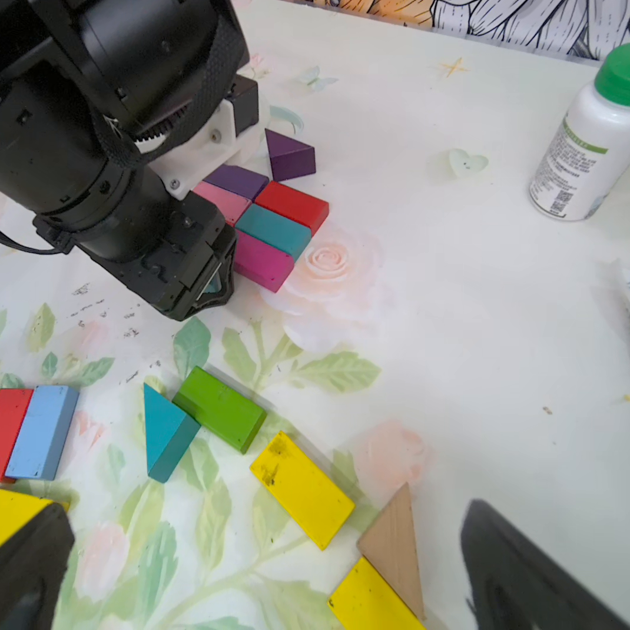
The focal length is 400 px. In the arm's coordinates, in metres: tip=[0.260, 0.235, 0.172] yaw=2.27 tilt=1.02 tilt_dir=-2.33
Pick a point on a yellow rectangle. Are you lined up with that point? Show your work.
Yellow rectangle: at (284, 469)
Where the gripper would land if lowered straight down: (310, 539)
Error right in the picture: about -0.014 m
Error up in the picture: about 0.034 m
Picture right, in the arm's axes = (cos(yaw), sin(yaw)) = (cos(2.27), sin(2.27)) = (-0.644, 0.765)
Picture up, in the arm's axes = (-sin(yaw), cos(yaw)) = (-0.765, -0.644)
Move = error right * picture right + error up * picture up = -0.014 * (-0.644, 0.765) + 0.034 * (-0.765, -0.644) = (-0.017, -0.033) m
New position = tip + move = (0.260, 0.235) + (-0.017, -0.033) = (0.243, 0.202) m
Distance to move = sqrt((-0.017)^2 + (-0.033)^2) = 0.037 m
Lined up (within 0.02 m)? 0.037 >= 0.02, so no
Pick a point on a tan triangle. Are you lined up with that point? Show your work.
Tan triangle: at (386, 543)
Where the gripper would land if lowered straight down: (310, 539)
Error right in the picture: about 0.040 m
Error up in the picture: about -0.001 m
Picture right, in the arm's axes = (cos(yaw), sin(yaw)) = (cos(2.27), sin(2.27)) = (-0.644, 0.765)
Picture up, in the arm's axes = (-sin(yaw), cos(yaw)) = (-0.765, -0.644)
Move = error right * picture right + error up * picture up = 0.040 * (-0.644, 0.765) + (-0.001) * (-0.765, -0.644) = (-0.025, 0.031) m
New position = tip + move = (0.260, 0.235) + (-0.025, 0.031) = (0.235, 0.266) m
Distance to move = sqrt((-0.025)^2 + 0.031^2) = 0.040 m
Lined up (within 0.02 m)? 0.040 >= 0.02, so no
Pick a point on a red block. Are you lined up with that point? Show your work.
Red block: at (9, 410)
Where the gripper would land if lowered straight down: (310, 539)
Error right in the picture: about -0.214 m
Error up in the picture: about 0.074 m
Picture right, in the arm's axes = (cos(yaw), sin(yaw)) = (cos(2.27), sin(2.27)) = (-0.644, 0.765)
Picture up, in the arm's axes = (-sin(yaw), cos(yaw)) = (-0.765, -0.644)
Move = error right * picture right + error up * picture up = -0.214 * (-0.644, 0.765) + 0.074 * (-0.765, -0.644) = (0.081, -0.211) m
New position = tip + move = (0.260, 0.235) + (0.081, -0.211) = (0.341, 0.024) m
Distance to move = sqrt(0.081^2 + (-0.211)^2) = 0.226 m
Lined up (within 0.02 m)? 0.226 >= 0.02, so no
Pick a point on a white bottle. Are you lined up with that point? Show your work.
White bottle: at (617, 110)
Where the gripper would land if lowered straight down: (310, 539)
Error right in the picture: about 0.203 m
Error up in the picture: about 0.212 m
Picture right, in the arm's axes = (cos(yaw), sin(yaw)) = (cos(2.27), sin(2.27)) = (-0.644, 0.765)
Picture up, in the arm's axes = (-sin(yaw), cos(yaw)) = (-0.765, -0.644)
Move = error right * picture right + error up * picture up = 0.203 * (-0.644, 0.765) + 0.212 * (-0.765, -0.644) = (-0.293, 0.019) m
New position = tip + move = (0.260, 0.235) + (-0.293, 0.019) = (-0.033, 0.254) m
Distance to move = sqrt((-0.293)^2 + 0.019^2) = 0.294 m
Lined up (within 0.02 m)? 0.294 >= 0.02, so no
